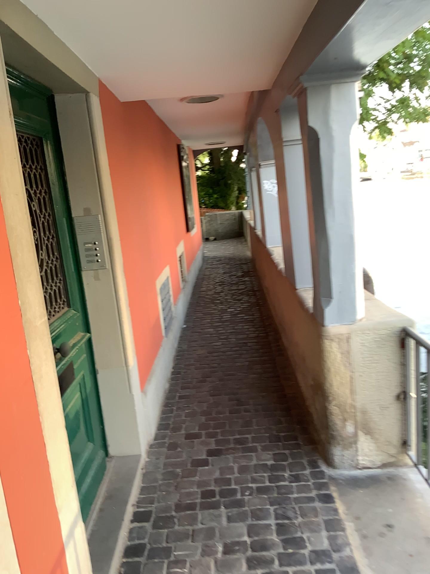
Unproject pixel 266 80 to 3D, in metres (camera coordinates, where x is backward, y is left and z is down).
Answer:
(-2.65, -0.28, -1.13)

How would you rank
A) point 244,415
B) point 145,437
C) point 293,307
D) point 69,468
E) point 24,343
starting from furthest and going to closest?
1. point 293,307
2. point 244,415
3. point 145,437
4. point 69,468
5. point 24,343

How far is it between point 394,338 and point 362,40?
1326mm

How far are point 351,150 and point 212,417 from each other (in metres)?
1.82

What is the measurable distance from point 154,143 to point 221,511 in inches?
135

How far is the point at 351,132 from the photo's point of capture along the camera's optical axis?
2.15 m

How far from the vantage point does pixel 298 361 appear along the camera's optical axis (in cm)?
340

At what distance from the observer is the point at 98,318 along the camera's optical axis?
2.49m

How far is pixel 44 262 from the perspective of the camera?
2.01m

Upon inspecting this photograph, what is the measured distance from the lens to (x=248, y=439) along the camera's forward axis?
9.10ft

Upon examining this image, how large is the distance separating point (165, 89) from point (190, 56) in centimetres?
74

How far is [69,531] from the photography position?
1.50m

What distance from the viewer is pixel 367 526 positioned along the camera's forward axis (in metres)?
2.04

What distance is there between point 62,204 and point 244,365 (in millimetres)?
2135

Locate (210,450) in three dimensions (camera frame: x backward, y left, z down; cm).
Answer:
(-268, 3, 93)

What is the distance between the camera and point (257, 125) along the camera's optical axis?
4.97 metres

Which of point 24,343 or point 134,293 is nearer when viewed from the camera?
point 24,343

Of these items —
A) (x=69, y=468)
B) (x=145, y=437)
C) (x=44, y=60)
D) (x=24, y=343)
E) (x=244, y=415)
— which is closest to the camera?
(x=24, y=343)

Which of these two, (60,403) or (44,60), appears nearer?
(60,403)

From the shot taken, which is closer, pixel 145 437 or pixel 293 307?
pixel 145 437

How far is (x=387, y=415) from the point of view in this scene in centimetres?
237

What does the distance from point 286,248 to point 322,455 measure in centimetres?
136

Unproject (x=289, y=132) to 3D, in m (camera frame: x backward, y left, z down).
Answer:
(-3.07, -0.47, -0.98)
